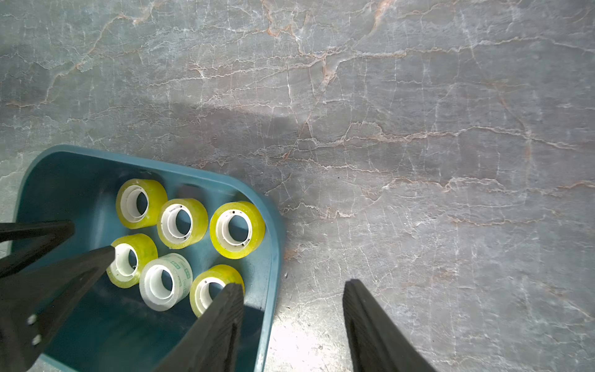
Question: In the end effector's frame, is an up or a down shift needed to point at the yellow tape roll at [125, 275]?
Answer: Move the gripper down.

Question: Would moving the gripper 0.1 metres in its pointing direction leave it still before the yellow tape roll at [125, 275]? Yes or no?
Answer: no

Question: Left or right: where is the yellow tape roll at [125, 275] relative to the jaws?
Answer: Left, as far as I can tell.

